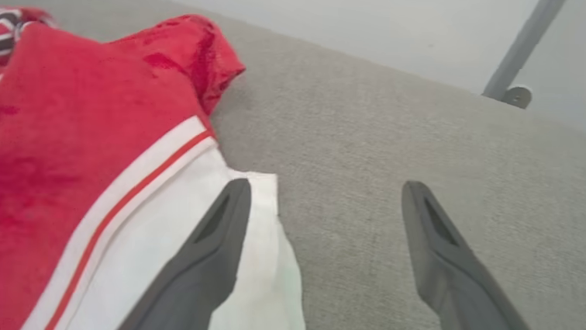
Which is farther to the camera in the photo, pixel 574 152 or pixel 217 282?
pixel 574 152

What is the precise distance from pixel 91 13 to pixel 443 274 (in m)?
0.388

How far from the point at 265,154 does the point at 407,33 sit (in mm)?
330

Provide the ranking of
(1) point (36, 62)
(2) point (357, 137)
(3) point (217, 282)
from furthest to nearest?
(2) point (357, 137) → (1) point (36, 62) → (3) point (217, 282)

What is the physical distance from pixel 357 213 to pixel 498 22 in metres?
0.369

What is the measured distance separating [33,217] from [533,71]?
0.612 metres

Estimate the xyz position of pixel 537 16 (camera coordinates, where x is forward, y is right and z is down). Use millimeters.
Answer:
(461, 324, -195)

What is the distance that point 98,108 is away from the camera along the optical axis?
193 mm

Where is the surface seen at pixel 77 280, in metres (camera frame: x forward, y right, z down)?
(0.187, -0.099, 0.053)

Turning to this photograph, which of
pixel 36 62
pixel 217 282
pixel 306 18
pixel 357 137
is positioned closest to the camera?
pixel 217 282

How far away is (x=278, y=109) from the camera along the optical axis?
0.993 feet

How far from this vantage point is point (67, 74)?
18.8cm

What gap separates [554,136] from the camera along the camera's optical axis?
0.337 metres

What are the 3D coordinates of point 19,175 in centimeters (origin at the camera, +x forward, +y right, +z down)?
(18.4, -12.6, 0.5)

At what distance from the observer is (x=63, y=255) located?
0.188m

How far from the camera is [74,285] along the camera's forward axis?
0.186m

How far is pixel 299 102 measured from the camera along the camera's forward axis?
12.24 inches

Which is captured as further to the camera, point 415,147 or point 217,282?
point 415,147

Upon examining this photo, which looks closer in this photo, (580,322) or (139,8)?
(580,322)

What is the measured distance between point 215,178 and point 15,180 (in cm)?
9.0

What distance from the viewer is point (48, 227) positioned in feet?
0.621

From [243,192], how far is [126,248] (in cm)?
11.7

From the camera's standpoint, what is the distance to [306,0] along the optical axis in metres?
0.498
